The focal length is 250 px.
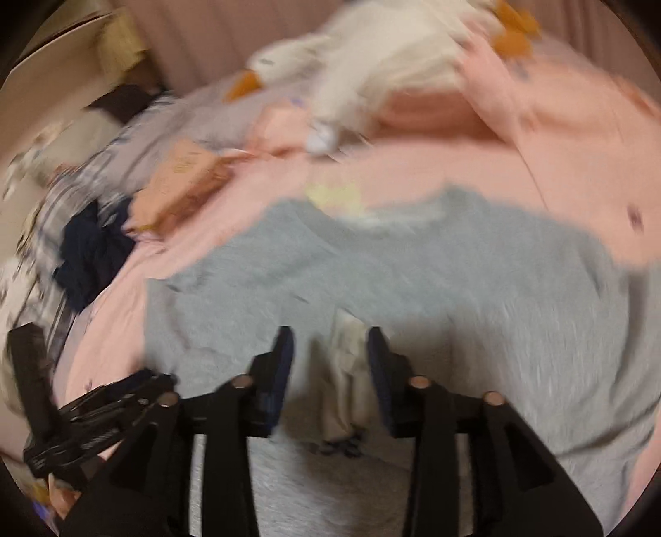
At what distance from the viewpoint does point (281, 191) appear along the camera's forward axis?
0.298 meters

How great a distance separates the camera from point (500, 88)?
160mm

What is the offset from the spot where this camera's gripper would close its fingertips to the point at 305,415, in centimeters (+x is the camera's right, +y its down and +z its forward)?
(-1.7, 5.5, 1.1)

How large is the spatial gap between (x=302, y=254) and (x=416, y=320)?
0.106m

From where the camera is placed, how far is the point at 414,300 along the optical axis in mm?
162

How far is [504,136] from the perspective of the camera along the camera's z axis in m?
0.212

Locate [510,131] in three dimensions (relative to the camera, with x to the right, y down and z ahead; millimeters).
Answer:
(199, -153, 197)

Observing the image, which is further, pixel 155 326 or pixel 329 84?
pixel 329 84

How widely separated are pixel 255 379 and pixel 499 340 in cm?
13.8

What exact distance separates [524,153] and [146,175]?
2.589 ft

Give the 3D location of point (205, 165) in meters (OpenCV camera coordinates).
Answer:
(-0.193, -0.160, 0.333)

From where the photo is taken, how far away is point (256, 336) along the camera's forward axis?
181 millimetres

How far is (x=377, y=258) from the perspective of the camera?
0.189 meters

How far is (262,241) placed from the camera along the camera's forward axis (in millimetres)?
239

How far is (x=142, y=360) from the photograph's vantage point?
0.730ft

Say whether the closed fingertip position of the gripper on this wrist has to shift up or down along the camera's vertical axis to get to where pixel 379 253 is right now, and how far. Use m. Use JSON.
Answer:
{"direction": "up", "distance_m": 0.049}

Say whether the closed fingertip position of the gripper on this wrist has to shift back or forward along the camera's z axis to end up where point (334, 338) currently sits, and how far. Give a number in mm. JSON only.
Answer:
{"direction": "forward", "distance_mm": 35}

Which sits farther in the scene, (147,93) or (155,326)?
(147,93)

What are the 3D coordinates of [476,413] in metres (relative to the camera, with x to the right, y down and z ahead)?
(0.048, 0.048, 0.064)

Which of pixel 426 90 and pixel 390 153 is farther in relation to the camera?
pixel 390 153

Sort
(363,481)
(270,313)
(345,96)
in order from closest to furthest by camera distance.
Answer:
(363,481)
(270,313)
(345,96)

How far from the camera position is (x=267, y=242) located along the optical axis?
23.4 centimetres

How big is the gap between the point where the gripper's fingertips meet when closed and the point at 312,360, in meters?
0.042

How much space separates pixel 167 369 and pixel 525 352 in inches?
11.39

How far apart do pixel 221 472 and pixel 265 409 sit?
0.097ft

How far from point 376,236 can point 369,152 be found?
0.497 ft

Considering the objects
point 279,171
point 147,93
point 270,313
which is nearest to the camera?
point 270,313
